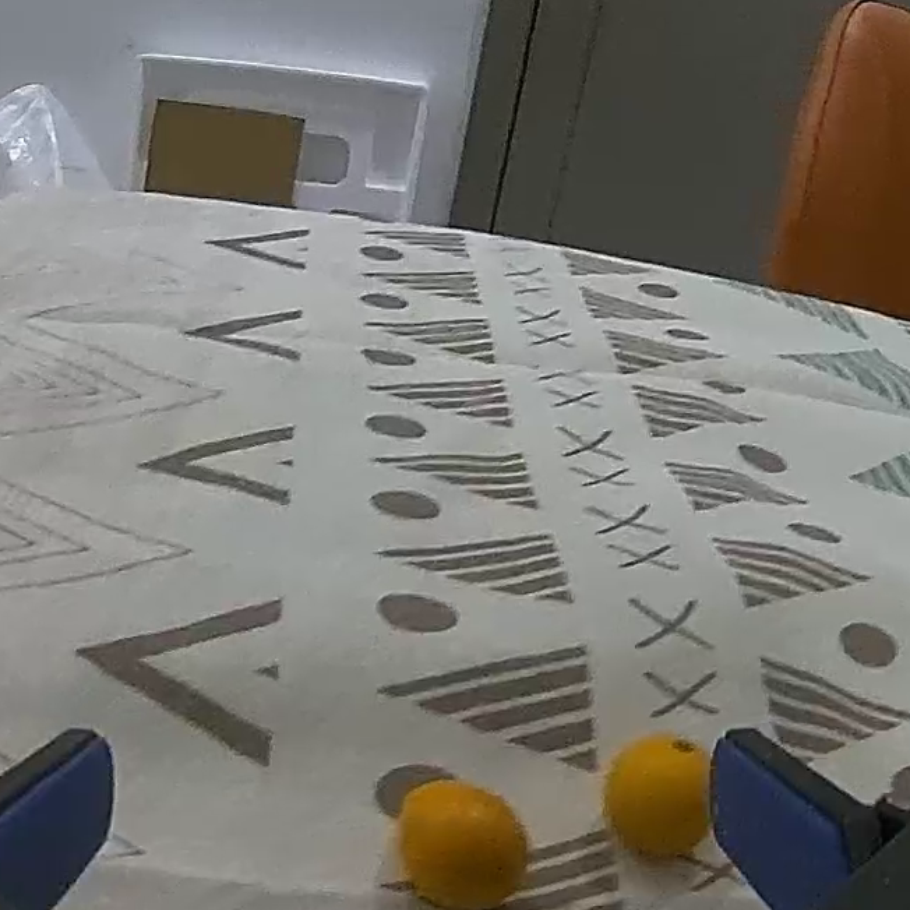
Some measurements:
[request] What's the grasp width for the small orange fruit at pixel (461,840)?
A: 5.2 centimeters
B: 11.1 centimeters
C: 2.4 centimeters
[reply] C: 2.4 centimeters
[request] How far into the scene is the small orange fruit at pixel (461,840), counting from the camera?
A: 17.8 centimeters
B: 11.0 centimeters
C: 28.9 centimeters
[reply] A: 17.8 centimeters
